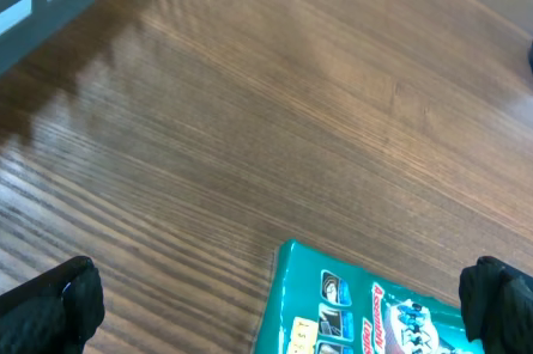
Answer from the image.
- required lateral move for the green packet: Right.
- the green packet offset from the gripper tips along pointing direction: 6.6 centimetres.
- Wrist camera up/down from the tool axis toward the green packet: Down.
